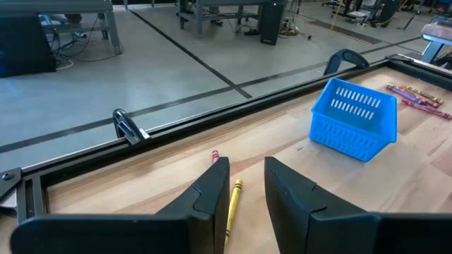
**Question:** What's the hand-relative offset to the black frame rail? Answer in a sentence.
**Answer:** The move is 0.228 m left, 0.083 m down and 0.117 m forward.

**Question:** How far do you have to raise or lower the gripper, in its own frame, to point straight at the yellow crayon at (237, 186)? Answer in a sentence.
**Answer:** I'd say 0.105 m down.

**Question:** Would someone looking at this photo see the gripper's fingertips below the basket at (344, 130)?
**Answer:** Yes.

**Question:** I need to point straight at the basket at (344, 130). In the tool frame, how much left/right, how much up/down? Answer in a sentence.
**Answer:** To line the gripper up with the basket at (344, 130) in its own frame, it should move 0.154 m right and 0.057 m down.

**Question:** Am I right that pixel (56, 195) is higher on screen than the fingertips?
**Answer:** No.

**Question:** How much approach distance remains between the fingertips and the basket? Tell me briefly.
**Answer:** 0.206 m from the fingertips.

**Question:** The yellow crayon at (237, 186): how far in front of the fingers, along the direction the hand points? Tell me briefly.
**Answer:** Approximately 0.140 m.

